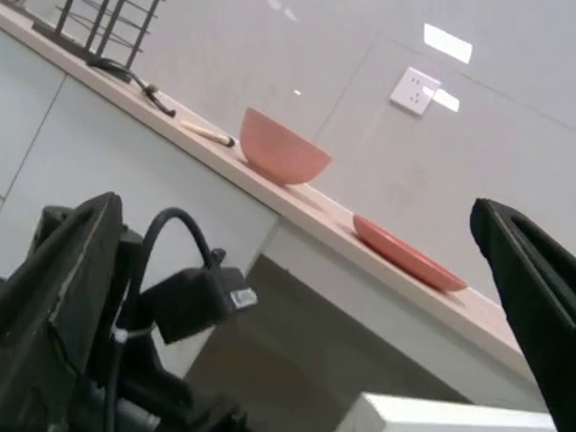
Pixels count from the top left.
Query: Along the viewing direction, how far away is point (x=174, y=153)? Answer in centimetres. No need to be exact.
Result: 60
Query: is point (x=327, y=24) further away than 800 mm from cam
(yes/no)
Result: Yes
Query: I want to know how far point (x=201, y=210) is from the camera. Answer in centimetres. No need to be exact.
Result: 59
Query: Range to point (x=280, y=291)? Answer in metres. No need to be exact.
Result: 0.59
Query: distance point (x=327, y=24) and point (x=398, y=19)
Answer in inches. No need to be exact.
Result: 7
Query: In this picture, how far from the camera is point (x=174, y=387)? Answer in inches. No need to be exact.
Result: 9
